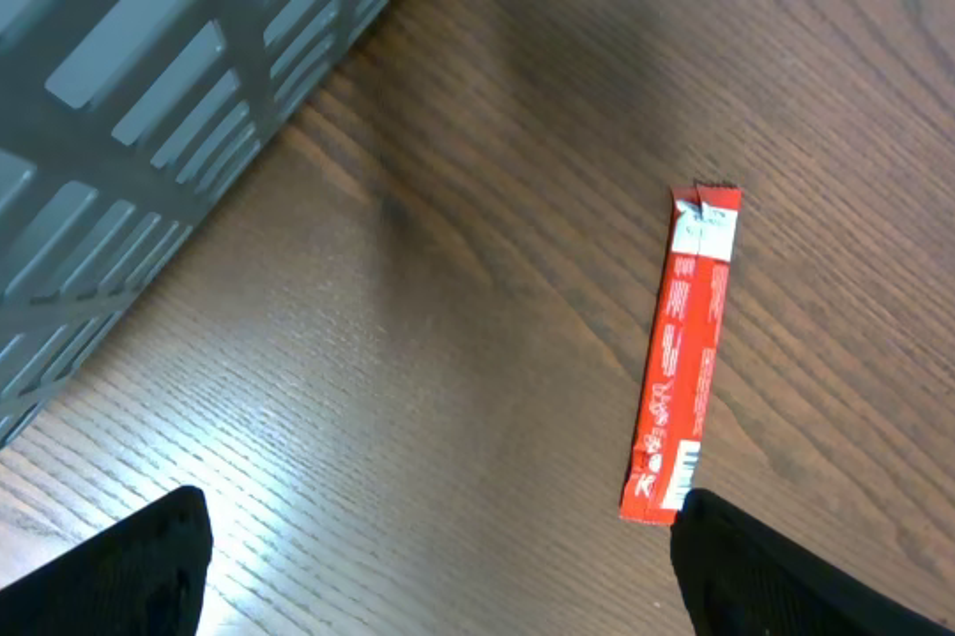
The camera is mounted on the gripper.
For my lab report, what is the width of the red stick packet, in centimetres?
2.9 centimetres.
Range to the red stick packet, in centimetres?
26.3 centimetres.
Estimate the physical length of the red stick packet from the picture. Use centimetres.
15.8 centimetres.
